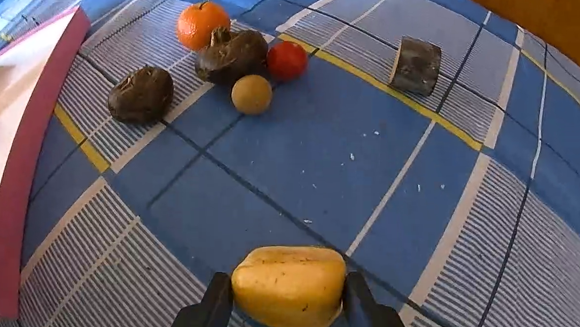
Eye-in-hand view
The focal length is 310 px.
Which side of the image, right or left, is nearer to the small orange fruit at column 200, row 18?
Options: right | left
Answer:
left
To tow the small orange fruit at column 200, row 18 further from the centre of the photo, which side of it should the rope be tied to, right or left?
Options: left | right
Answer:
left
